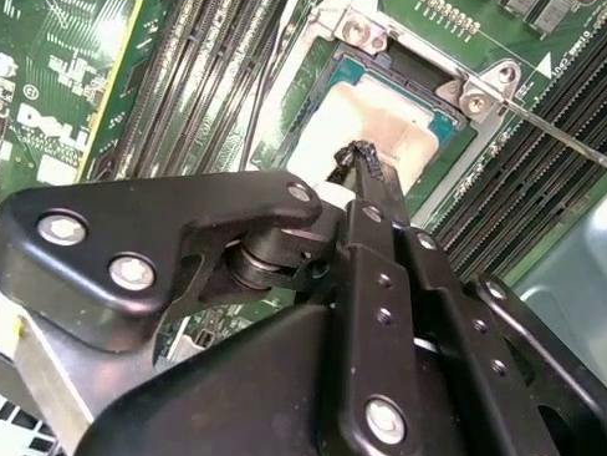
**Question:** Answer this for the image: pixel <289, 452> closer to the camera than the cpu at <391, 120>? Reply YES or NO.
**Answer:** YES

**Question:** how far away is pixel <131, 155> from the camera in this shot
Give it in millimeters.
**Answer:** 182 millimeters

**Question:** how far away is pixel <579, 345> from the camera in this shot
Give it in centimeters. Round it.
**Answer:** 17 centimeters

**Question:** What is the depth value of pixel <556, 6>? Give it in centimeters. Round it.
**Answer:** 14 centimeters

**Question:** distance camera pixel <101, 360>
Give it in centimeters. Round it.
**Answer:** 7 centimeters

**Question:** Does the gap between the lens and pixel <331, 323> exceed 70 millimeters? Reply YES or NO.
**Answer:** YES

